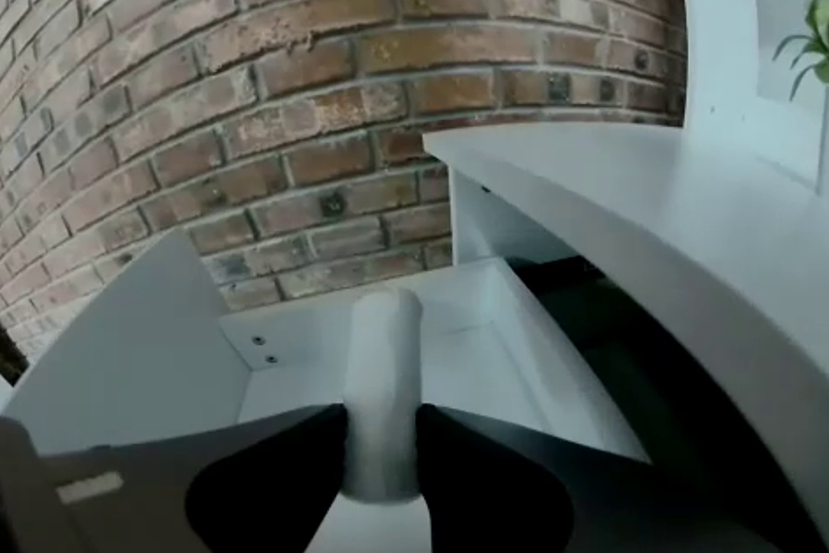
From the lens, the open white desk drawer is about 234 mm away.
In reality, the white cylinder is 30 mm wide.
